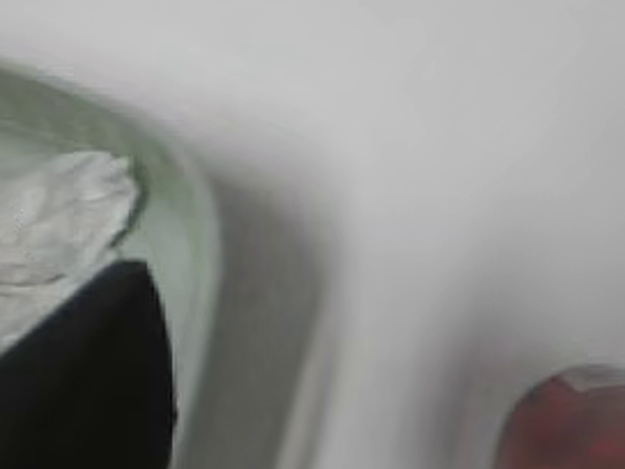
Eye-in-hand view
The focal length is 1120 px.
Judging by eye, the point at <244, 72> is 32.4 cm from the camera.
distance from the point at <269, 54> to the point at <12, 104> is roughly 6.9 cm
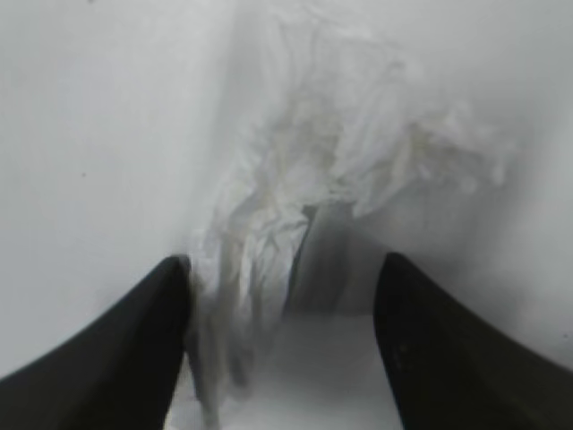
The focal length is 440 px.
Judging by eye, the point at <178, 247> is 11.2 cm from the camera.
distance from the point at <314, 381> to the point at <466, 87> is roughly 8.8 cm
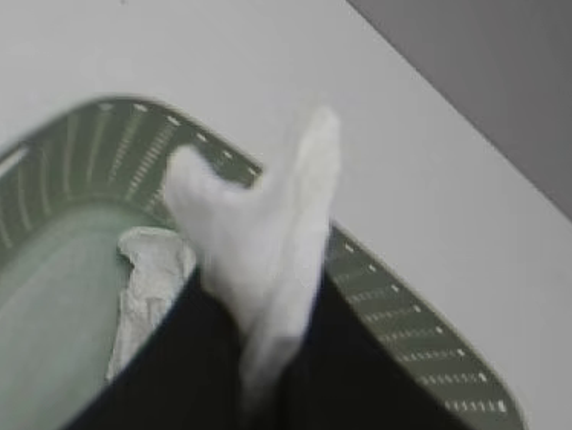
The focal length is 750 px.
Judging by eye, the point at <407, 323> is 28.7 cm from the camera.
distance from the point at <370, 20> to the point at <407, 323> is roughly 18.3 cm
